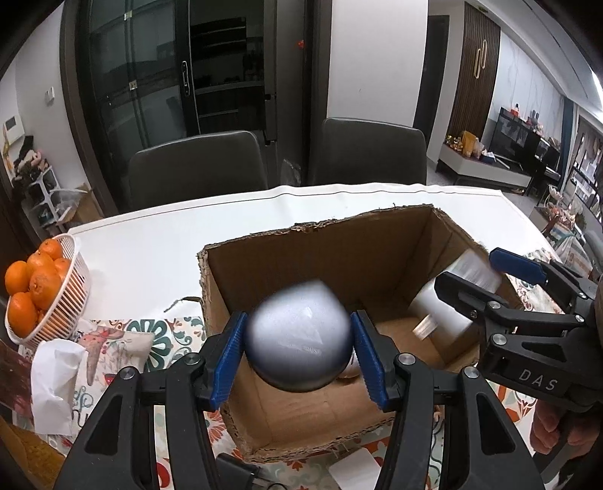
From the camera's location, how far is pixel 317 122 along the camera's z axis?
1.149 m

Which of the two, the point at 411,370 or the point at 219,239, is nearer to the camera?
the point at 411,370

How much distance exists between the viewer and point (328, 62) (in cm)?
86.8

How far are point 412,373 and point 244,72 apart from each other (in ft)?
10.766

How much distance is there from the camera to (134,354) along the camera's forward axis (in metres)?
0.204

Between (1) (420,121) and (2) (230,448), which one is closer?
(2) (230,448)

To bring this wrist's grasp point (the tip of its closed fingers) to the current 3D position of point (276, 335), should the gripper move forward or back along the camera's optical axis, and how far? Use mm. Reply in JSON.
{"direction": "back", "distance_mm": 36}

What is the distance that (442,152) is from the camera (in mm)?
2104

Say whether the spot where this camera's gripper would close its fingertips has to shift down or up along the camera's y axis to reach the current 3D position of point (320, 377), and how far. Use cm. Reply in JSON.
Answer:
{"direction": "down", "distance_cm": 1.8}

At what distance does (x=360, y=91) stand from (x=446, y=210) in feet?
3.145

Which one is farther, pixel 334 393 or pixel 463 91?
pixel 463 91

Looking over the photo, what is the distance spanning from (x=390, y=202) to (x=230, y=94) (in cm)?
287.7

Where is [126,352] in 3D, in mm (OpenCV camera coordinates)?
(-199, 111, 194)

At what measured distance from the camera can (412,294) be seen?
27.8 cm

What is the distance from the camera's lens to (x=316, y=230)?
178 mm

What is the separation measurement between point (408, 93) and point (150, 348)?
1.590 meters

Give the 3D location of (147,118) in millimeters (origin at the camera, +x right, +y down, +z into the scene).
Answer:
(-893, -810, 965)

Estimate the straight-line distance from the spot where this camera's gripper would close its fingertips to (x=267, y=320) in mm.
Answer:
35

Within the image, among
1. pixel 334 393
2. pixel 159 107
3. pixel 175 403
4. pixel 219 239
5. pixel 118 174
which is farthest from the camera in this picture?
pixel 118 174

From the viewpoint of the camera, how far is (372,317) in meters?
0.278

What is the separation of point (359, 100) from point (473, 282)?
4.245 ft

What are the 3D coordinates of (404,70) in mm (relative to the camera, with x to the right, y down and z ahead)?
(612, -1072, 910)

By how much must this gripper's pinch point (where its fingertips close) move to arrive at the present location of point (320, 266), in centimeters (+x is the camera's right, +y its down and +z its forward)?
(2.0, -2.5, 8.1)

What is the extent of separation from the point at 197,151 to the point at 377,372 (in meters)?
0.569

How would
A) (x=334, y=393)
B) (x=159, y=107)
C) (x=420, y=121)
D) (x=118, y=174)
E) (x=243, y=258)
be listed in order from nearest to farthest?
1. (x=243, y=258)
2. (x=334, y=393)
3. (x=159, y=107)
4. (x=118, y=174)
5. (x=420, y=121)

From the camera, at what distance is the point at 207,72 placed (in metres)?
2.086

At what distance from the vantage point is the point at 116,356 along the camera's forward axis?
0.182m
